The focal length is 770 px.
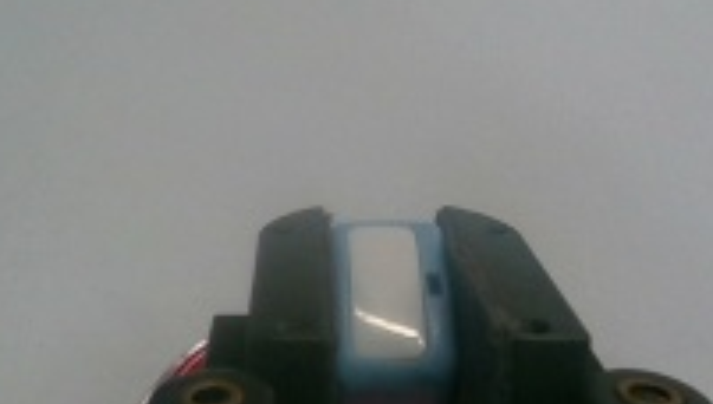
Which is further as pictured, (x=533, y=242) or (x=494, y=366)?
(x=533, y=242)

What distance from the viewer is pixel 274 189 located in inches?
7.25

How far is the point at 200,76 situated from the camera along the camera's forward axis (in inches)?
8.24

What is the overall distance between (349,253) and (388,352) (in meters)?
0.014

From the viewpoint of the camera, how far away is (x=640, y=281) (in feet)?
0.562

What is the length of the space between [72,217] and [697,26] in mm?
183

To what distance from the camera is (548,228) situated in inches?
7.09

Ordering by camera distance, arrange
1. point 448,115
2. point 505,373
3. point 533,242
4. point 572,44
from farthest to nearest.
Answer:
point 572,44
point 448,115
point 533,242
point 505,373

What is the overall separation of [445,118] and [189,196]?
0.069 meters

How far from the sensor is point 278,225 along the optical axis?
98mm

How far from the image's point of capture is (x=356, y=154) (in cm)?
19.3

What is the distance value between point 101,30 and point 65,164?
0.174 ft

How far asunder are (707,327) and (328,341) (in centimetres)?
11.9

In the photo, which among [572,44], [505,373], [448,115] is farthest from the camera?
[572,44]

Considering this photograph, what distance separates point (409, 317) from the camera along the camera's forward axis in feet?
0.291

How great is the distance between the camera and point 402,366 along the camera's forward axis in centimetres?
8.6

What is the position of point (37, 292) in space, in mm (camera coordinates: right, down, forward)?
(-69, 20, 162)

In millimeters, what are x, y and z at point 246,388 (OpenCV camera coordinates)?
(-10, 17, 71)

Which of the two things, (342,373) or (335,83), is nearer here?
(342,373)

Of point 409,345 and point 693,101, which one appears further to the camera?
point 693,101

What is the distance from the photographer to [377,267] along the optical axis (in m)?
0.093

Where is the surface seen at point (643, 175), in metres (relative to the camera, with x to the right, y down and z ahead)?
(0.070, -0.006, 0.192)

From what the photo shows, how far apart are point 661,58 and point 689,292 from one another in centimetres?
8.0
